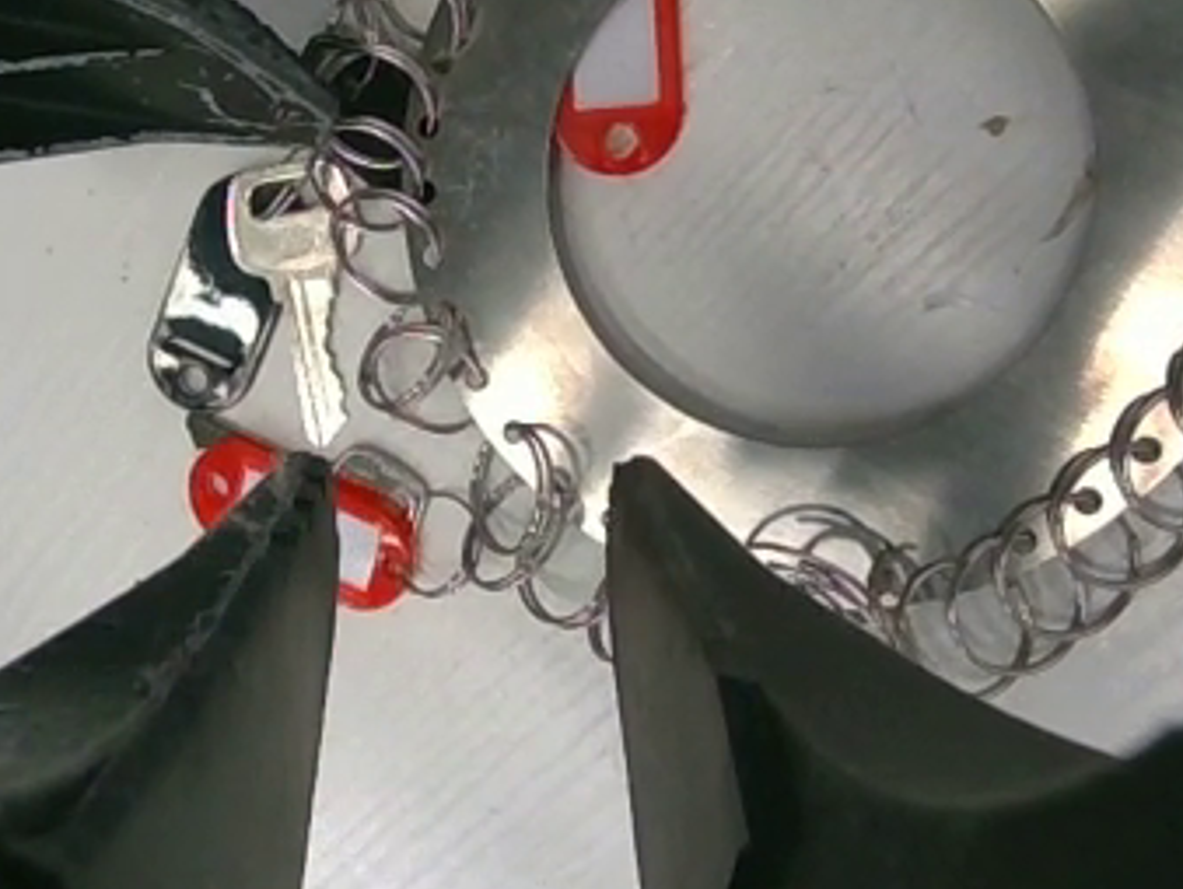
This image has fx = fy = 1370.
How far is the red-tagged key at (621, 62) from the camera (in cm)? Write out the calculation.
Physical size ≈ 2.9 cm
Edges: (621, 1), (621, 173)
Apparent size = 173 - 1 = 172 px
Distance = focal length · physical size / apparent size = 1370 · 2.9 / 172 = 23.1 cm
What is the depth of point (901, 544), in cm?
22.1
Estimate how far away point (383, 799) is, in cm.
25.9
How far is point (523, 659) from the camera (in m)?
0.246
